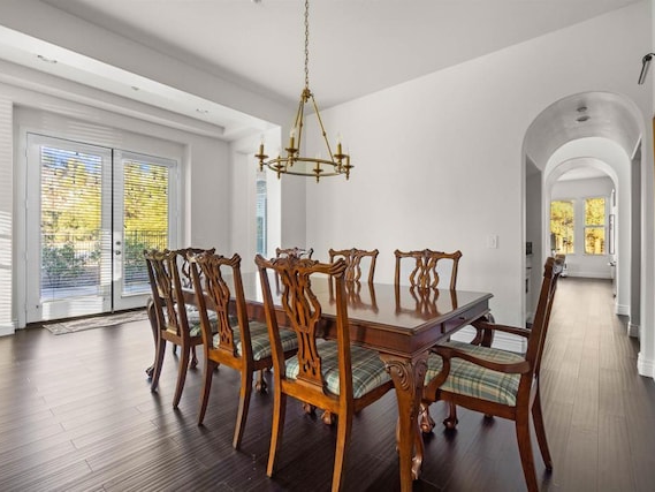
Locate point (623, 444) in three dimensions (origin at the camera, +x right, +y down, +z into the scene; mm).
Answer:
(1626, 1086, 1827)

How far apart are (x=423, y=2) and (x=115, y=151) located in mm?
4595

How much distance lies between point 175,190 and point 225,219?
920 mm

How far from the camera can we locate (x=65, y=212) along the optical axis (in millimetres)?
4775

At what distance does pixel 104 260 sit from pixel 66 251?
46cm

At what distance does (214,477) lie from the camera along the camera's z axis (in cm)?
169

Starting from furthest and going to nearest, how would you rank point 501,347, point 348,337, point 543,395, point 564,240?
point 564,240 > point 501,347 > point 543,395 > point 348,337

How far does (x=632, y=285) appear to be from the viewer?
3860 mm

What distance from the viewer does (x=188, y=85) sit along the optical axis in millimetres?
3962

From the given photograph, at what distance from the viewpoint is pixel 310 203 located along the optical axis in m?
5.28

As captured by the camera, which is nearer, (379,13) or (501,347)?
(379,13)

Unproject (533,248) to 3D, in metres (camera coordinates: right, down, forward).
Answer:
(2.86, 0.03, 4.67)

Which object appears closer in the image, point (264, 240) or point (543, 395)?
point (543, 395)

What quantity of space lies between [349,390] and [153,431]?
1366mm

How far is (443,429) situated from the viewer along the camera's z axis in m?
2.05

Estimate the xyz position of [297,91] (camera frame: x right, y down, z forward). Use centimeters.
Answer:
(-38, -203, 459)

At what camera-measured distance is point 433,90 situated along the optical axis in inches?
156

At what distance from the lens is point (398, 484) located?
1591 mm

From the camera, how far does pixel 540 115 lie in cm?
325

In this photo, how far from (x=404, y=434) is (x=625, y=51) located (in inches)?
138

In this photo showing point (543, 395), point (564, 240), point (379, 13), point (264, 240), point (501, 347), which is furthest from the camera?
point (564, 240)

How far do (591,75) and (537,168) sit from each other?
1.51m

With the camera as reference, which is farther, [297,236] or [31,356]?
[297,236]
